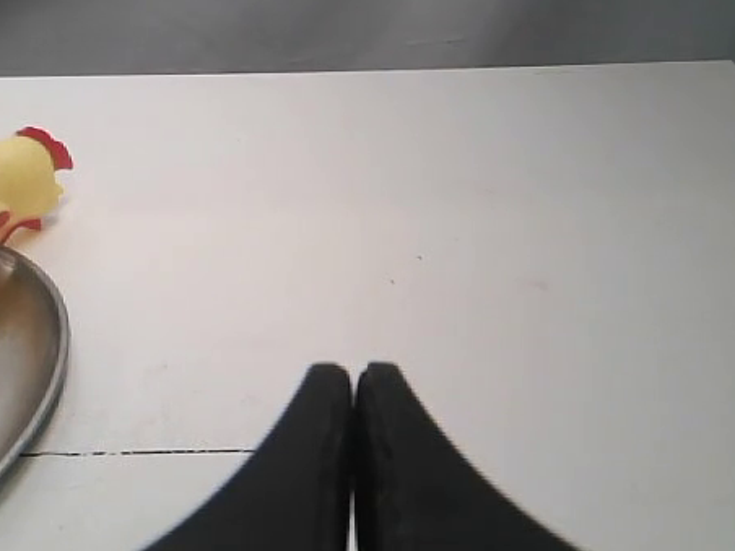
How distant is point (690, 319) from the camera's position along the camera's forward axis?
0.419 meters

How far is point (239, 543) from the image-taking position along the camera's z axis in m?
0.070

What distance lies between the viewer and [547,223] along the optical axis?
0.493 metres

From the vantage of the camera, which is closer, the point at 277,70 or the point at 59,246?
the point at 59,246

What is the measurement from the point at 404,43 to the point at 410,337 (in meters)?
0.632

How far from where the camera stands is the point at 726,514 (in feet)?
1.058

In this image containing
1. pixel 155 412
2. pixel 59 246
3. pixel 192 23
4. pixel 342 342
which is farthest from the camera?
pixel 192 23

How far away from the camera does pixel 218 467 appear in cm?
33.9

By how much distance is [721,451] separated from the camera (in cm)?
34.8

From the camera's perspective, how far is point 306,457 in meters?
0.088

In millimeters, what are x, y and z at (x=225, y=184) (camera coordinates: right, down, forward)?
(-95, -61, 532)

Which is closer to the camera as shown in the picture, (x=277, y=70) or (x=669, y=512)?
(x=669, y=512)

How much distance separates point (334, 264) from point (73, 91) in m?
0.336

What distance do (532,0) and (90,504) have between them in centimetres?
78.3

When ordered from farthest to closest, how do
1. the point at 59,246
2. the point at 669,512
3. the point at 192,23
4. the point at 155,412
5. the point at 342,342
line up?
the point at 192,23
the point at 59,246
the point at 342,342
the point at 155,412
the point at 669,512

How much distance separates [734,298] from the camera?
0.433 metres

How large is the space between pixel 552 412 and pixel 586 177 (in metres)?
0.222

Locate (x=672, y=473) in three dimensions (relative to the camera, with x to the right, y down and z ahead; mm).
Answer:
(124, 81, 338)

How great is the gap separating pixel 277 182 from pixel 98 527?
275mm

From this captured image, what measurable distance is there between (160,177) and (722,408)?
14.41 inches

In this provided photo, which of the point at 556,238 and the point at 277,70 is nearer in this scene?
the point at 556,238

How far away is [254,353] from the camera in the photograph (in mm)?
396

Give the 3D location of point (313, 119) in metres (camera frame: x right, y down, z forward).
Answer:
(-0.042, -0.121, 0.613)
